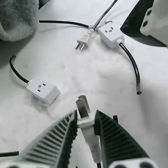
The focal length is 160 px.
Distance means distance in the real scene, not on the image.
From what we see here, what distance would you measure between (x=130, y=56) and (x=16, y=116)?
0.643ft

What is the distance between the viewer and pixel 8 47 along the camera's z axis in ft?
1.152

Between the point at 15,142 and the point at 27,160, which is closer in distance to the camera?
the point at 27,160

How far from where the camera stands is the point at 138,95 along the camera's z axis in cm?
20.9

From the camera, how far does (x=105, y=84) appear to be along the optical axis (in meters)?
0.231

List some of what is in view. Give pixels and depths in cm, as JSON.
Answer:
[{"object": "plug", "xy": [83, 106], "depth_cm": 12.4}]

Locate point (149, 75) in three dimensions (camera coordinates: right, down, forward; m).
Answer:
(0.089, -0.012, 0.217)

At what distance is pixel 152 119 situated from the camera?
0.189 meters

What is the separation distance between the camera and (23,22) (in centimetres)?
33.9

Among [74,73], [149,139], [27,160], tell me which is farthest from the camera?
[74,73]

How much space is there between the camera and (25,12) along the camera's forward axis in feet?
1.093

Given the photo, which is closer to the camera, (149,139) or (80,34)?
(149,139)

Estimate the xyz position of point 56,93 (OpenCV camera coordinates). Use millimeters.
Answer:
(-42, 14, 239)

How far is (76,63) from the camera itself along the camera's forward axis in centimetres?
27.0

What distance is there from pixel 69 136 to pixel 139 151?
0.143 ft

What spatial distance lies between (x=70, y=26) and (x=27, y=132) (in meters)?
0.219

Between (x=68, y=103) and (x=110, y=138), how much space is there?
0.139m

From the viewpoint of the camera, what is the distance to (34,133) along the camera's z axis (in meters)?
0.224
